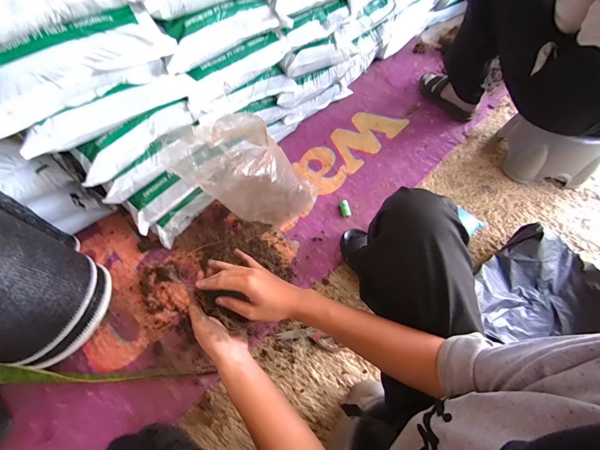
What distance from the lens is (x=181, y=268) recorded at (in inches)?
33.36

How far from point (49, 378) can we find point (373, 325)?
2.538ft

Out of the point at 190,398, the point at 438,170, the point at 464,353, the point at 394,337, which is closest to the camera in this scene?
the point at 464,353

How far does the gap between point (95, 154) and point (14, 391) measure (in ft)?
1.851

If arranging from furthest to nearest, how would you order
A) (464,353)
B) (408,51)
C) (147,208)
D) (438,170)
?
1. (408,51)
2. (438,170)
3. (147,208)
4. (464,353)

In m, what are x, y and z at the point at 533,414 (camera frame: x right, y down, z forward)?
(0.180, 0.146, 0.236)

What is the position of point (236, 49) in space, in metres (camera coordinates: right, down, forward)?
(-0.159, -0.437, 0.761)

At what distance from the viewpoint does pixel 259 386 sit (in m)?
0.401

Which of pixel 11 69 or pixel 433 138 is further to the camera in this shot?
pixel 433 138

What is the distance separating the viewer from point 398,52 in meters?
1.247

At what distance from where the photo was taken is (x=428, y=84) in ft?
3.646

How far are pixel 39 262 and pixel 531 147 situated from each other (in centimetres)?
125.7

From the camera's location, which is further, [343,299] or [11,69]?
[343,299]

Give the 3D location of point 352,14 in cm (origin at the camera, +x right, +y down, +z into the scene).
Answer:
(16.5, -65.8, 95.8)

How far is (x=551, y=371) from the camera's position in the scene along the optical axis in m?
0.249

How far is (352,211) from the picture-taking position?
92.2 centimetres

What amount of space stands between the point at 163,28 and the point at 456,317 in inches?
30.10

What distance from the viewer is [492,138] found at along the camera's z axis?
3.204ft

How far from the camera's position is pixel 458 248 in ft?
1.275

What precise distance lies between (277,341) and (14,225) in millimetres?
600

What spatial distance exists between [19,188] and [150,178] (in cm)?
29.2

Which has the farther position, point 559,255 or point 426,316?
point 559,255

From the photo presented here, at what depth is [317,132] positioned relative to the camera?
3.547ft
